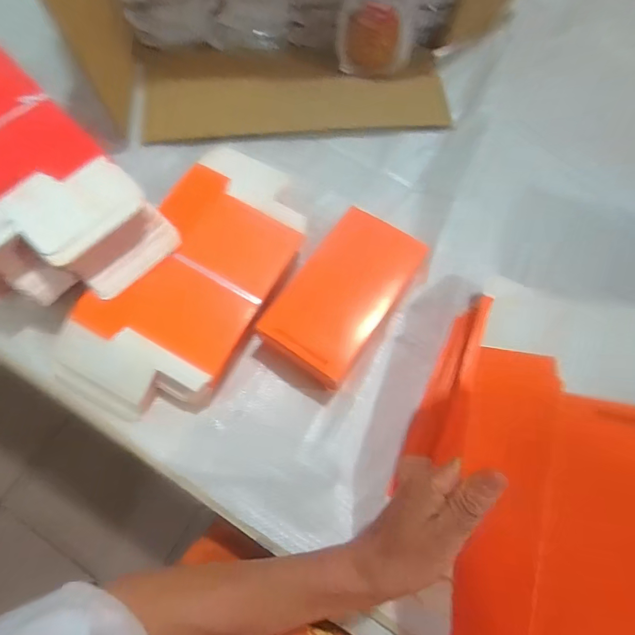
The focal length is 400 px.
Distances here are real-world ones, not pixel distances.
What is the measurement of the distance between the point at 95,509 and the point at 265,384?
2.615 feet

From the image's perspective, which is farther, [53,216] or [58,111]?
[58,111]

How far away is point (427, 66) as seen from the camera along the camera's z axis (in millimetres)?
541

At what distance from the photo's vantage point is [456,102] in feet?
1.74

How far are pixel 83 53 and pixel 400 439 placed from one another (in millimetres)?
501

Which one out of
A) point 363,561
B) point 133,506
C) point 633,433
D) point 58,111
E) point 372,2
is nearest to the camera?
point 633,433

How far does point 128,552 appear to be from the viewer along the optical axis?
2.911 ft

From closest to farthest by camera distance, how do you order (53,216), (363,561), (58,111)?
(363,561), (53,216), (58,111)

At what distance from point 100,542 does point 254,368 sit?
78.1cm

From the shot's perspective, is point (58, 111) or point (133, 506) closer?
point (58, 111)

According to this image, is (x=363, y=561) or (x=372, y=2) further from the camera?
(x=372, y=2)

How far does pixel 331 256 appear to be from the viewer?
406 millimetres

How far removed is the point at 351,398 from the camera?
1.315 ft

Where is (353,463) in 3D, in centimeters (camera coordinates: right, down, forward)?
(3.4, 13.9, 38.5)

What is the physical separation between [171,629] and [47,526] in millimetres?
891

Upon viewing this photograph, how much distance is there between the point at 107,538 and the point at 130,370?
0.76 metres

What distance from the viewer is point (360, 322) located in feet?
1.33

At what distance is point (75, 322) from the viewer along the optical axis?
0.38m

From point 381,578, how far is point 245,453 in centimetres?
18.7

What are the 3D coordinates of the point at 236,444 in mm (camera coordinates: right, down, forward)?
(-79, 124, 394)

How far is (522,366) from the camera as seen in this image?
0.798ft

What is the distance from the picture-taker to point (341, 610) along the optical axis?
244 mm

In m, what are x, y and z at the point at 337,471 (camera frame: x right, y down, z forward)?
(0.019, 0.144, 0.378)
